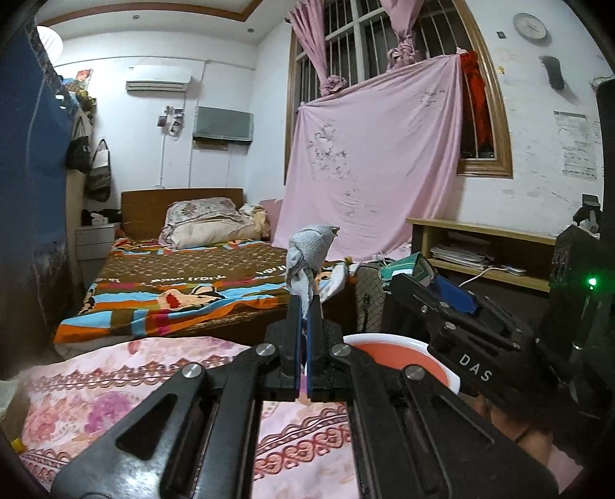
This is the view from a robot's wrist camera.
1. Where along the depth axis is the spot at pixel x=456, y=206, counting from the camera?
~3.0 ft
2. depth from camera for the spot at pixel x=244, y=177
~8.9 ft
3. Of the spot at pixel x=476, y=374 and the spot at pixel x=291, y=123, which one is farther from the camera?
the spot at pixel x=291, y=123
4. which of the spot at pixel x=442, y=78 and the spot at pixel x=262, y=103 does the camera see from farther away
the spot at pixel x=262, y=103
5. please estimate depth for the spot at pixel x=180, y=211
~6.5 ft
